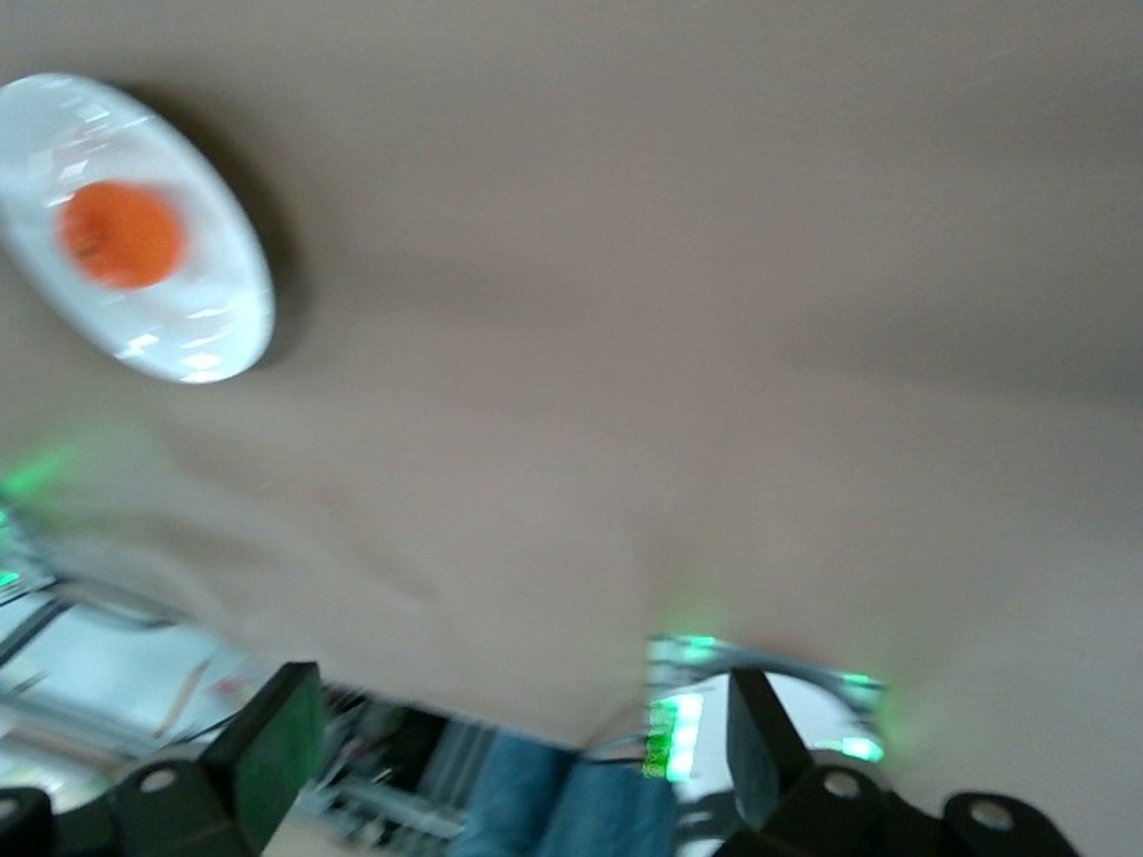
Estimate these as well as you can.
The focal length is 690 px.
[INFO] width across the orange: 8.9 centimeters
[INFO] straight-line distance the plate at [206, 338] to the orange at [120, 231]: 9.1 centimeters
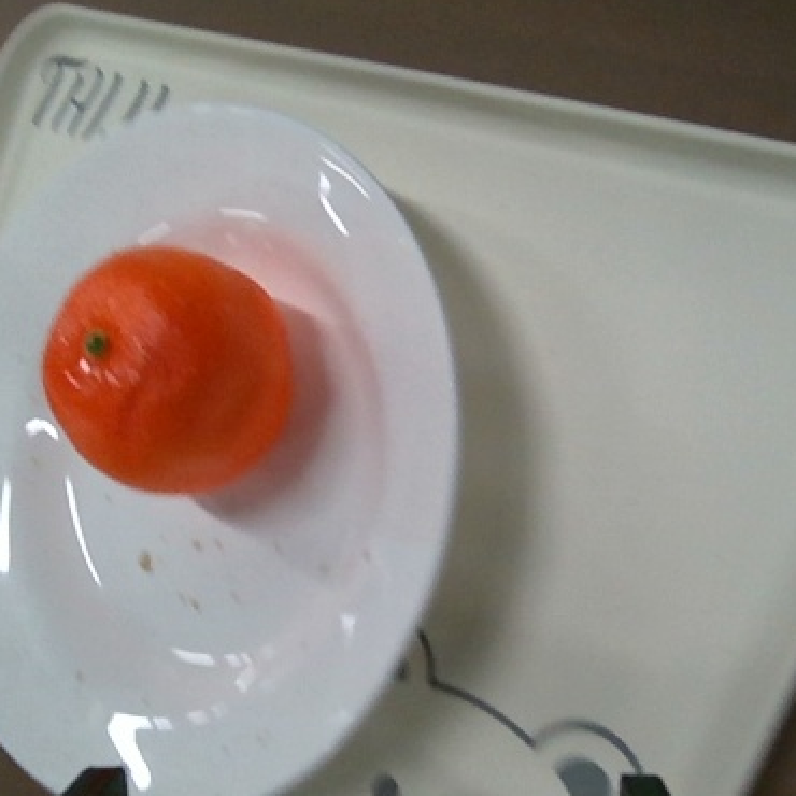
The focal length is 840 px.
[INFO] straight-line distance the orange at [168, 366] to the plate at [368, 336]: 5.6 centimeters
